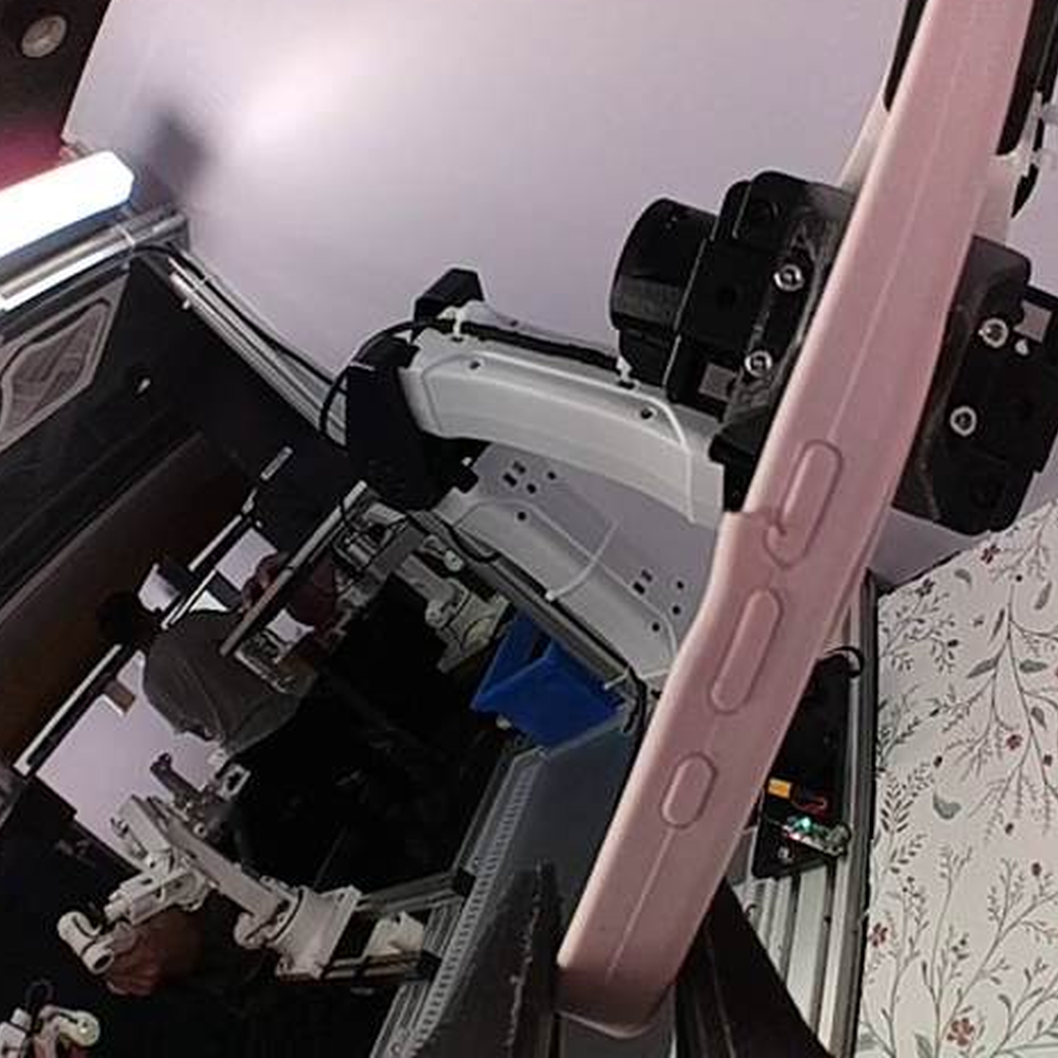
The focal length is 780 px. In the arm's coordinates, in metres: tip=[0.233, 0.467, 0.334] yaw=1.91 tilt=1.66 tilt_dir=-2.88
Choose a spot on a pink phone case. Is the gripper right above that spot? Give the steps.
Pink phone case: at (795, 551)
Where the gripper would land: below the image
Offset right in the image ~ 0.049 m
Offset up in the image ~ -0.009 m (measured parallel to the ground, though from here the point appears above the landing spot)
Image right, in the arm's axes = (cos(yaw), sin(yaw)) = (cos(1.91), sin(1.91)) = (-0.333, 0.943)
Image up, in the arm's axes = (-sin(yaw), cos(yaw)) = (-0.943, -0.333)
Move = offset right * image right + offset up * image up = 0.049 * (-0.333, 0.943) + (-0.009) * (-0.943, -0.333) = (-0.008, 0.049) m
Goal = tip + move = (0.233, 0.467) + (-0.008, 0.049) = (0.225, 0.516) m
Length of the move = sqrt((-0.008)**2 + 0.049**2) = 0.050 m
Lined up (within 0.02 m)? 0.050 >= 0.02, so no
